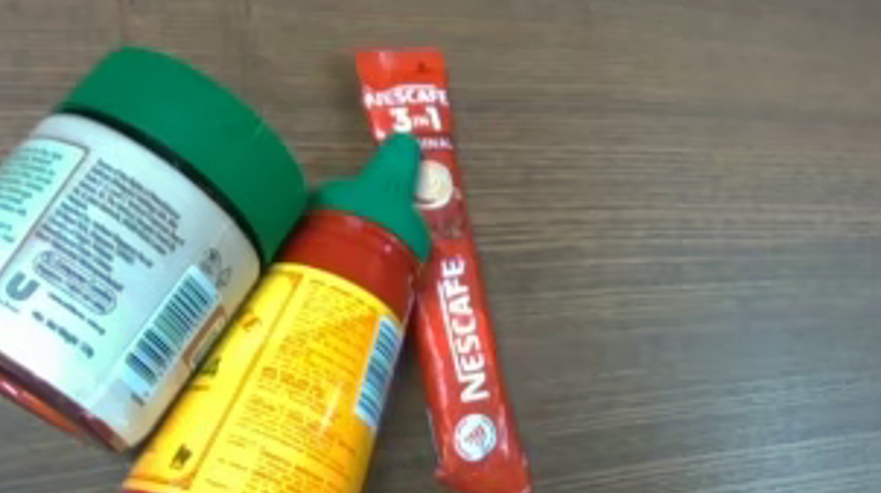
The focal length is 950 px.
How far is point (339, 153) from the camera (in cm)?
31.2
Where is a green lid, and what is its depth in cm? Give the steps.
Location: (141, 88)
Endpoints: (97, 65), (298, 215)
Span in pixels = √((298 - 97)² + (215 - 65)²) = 251 px
True span ≈ 6.1 cm
Distance = focal length × true span / span in pixels = 950 × 6.1 / 251 = 23.1 cm
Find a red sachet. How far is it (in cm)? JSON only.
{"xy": [401, 74], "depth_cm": 31.7}
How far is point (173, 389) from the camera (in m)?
0.229
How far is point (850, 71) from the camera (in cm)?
42.4
